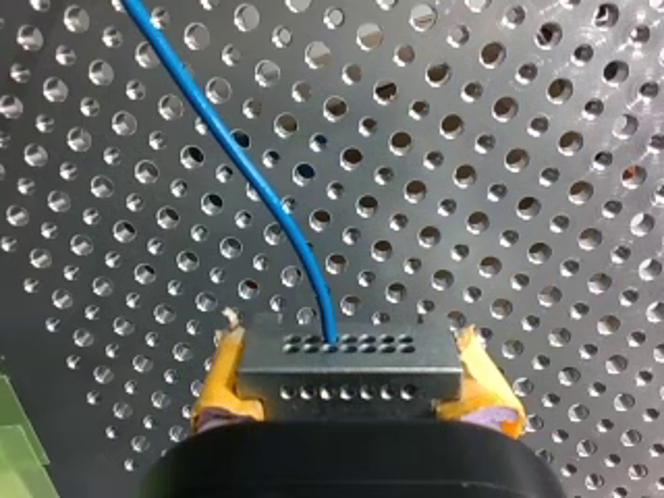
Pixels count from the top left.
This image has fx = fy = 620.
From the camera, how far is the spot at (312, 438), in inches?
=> around 3 in
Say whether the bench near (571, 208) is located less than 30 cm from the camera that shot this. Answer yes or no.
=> yes
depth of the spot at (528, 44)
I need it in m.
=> around 0.23 m
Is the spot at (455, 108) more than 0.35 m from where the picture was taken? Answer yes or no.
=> no
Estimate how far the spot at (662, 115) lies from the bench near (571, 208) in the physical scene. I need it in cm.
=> around 5 cm
